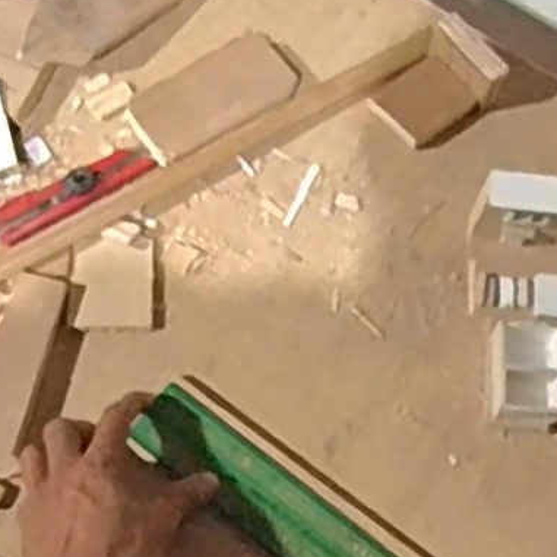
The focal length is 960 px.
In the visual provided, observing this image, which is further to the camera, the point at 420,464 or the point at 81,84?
the point at 81,84

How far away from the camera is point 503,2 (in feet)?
3.621

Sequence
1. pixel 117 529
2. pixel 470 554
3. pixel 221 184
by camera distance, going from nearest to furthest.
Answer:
pixel 117 529 → pixel 470 554 → pixel 221 184

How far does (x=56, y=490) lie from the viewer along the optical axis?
0.575 metres

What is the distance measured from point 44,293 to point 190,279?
10.2 centimetres

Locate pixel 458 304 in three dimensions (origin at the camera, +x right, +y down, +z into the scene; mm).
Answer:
(125, 18, 685)

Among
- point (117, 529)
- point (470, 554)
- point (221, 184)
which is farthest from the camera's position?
point (221, 184)

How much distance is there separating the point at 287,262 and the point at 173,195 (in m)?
0.097

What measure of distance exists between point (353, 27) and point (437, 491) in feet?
1.187

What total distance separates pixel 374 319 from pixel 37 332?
23.3 cm

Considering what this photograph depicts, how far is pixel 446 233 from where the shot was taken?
2.300ft

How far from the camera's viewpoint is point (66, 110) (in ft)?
2.366

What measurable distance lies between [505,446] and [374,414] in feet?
0.290

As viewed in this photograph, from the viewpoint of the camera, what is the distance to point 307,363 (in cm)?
67.0

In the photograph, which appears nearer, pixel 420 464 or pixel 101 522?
pixel 101 522

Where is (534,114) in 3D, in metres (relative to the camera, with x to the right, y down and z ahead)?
(0.195, -0.126, 0.746)

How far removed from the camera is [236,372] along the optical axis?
665 mm

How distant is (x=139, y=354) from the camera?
2.172 ft

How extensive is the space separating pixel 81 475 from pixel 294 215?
9.78 inches

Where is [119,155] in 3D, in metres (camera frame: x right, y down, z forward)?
(-0.118, -0.091, 0.702)

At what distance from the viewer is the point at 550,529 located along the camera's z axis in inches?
25.33

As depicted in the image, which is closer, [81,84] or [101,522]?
[101,522]

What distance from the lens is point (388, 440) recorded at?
0.651 metres
